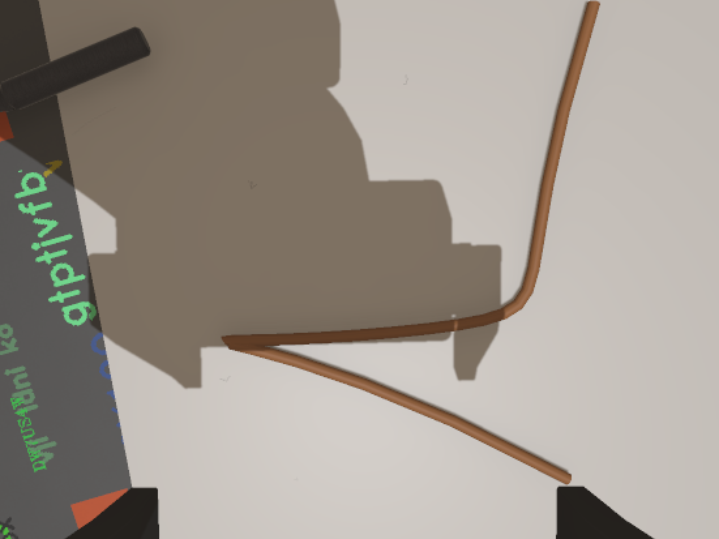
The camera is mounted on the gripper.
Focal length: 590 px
How much distance separates the camera from pixel (307,208)?
~20.4 cm.
Camera distance of pixel (148,416)?
~20.4 cm.
How far is pixel (142,231) from where the picture was taken?
~20.1 cm.
In the actual world, pixel (13,383) is how far from pixel (142,231)?
~6.9 cm.
Please give distance of pixel (148,416) from pixel (307,208).
~9.2 cm.
Is pixel (178,264) at less than 44 cm from the camera?
Yes.
What's the camera's distance to pixel (274,516)?
~20.8 cm.
Say the depth of pixel (13,383).
~20.1 cm.
